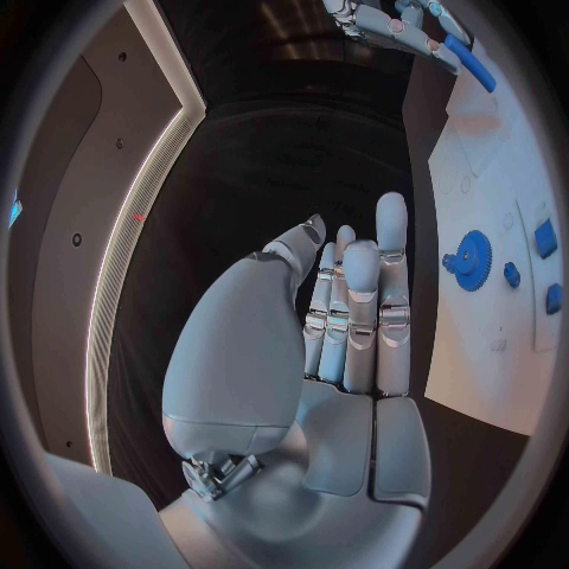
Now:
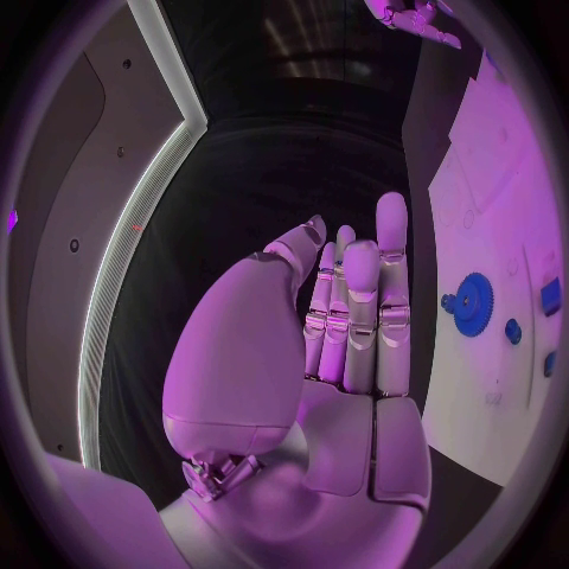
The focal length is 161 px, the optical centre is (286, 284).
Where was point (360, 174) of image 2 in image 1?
[362, 153]
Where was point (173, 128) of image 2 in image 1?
[171, 116]
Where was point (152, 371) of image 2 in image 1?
[159, 357]
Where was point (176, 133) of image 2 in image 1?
[174, 120]
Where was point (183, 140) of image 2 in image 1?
[181, 128]
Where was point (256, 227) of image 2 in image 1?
[259, 207]
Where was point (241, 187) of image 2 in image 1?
[242, 170]
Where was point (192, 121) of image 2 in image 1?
[190, 108]
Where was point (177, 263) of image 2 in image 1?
[181, 248]
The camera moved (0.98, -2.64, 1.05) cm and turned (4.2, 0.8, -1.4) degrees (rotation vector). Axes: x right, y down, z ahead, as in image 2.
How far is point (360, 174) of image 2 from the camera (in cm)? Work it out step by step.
Same point in image 1: (362, 153)
Lens distortion: too large to triangulate
Depth by eye ≈ 69.5 cm
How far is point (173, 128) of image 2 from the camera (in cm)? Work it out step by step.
Same point in image 1: (171, 116)
Lens distortion: too large to triangulate
Depth by eye ≈ 97.1 cm
